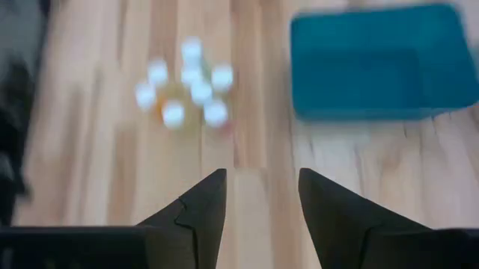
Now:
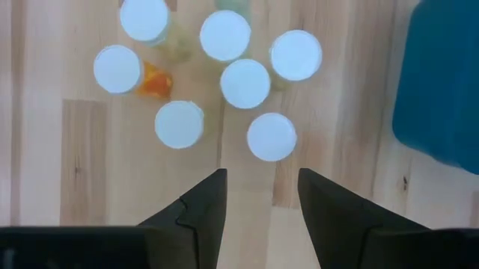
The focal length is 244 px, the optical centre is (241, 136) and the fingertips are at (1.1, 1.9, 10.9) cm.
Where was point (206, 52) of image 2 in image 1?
[185, 83]
